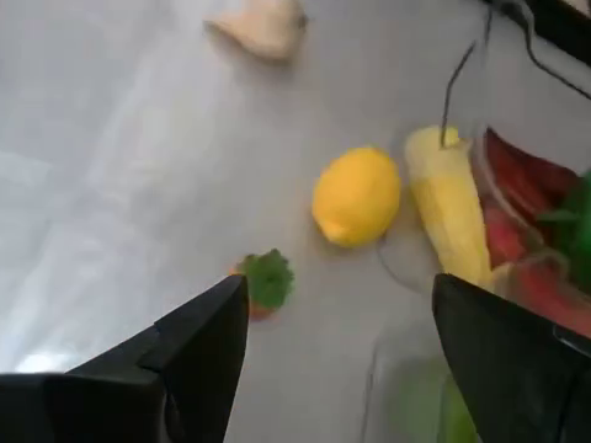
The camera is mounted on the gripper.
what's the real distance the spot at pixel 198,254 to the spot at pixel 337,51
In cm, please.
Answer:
21.2 centimetres.
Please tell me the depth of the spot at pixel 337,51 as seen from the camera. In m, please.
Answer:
0.329 metres.
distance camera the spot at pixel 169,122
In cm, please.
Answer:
24.5 centimetres.
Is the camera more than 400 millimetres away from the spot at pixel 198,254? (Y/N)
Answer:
N.
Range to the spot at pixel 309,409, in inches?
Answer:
8.1 inches.
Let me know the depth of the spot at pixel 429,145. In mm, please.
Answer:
270 millimetres.
